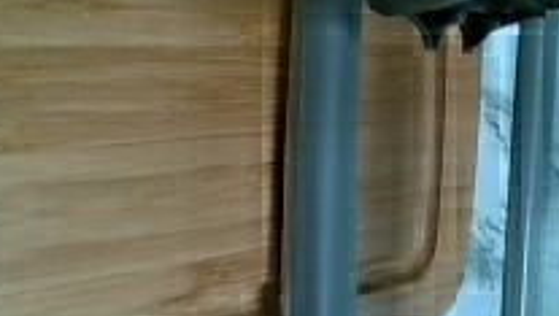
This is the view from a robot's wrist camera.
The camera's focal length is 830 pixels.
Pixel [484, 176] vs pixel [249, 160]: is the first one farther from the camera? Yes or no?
Yes.
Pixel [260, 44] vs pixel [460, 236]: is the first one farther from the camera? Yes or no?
No.
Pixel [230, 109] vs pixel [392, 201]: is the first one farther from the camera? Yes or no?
No.
